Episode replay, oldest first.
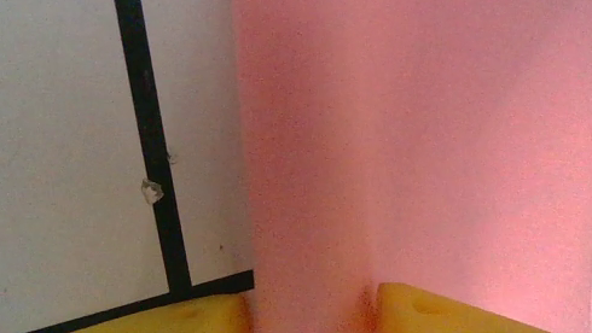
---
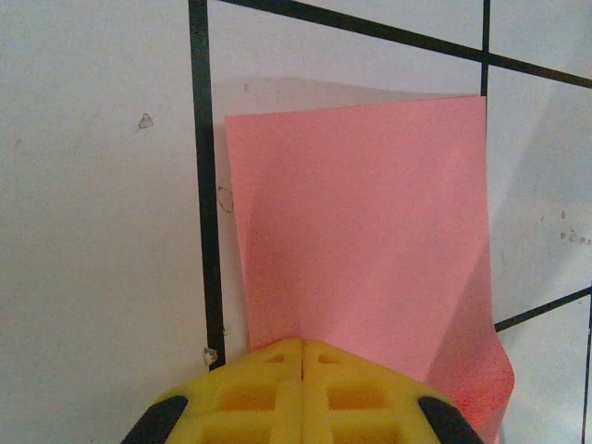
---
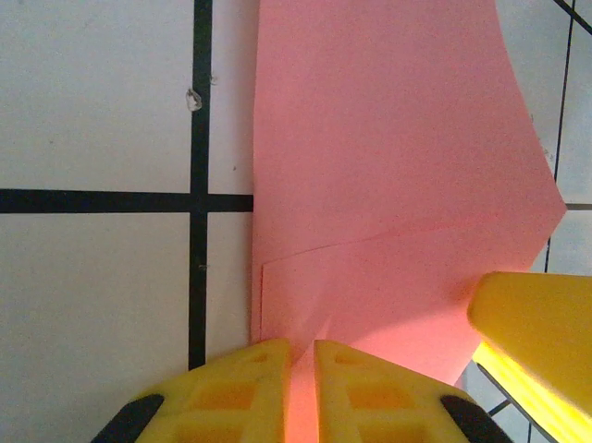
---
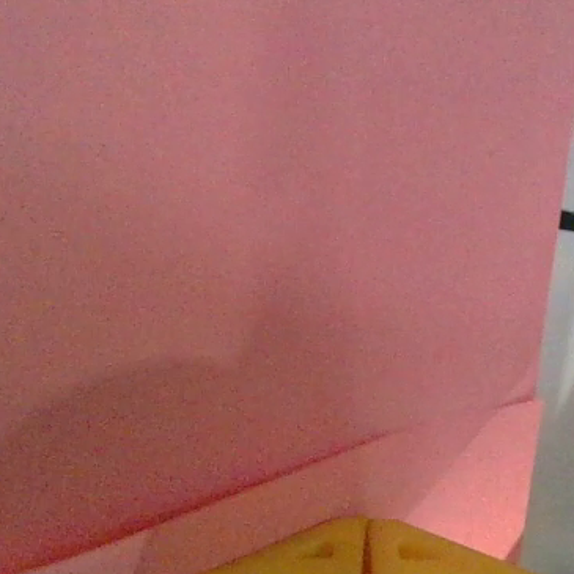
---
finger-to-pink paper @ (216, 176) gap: 58 millimetres
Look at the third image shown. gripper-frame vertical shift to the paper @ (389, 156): 41 millimetres up
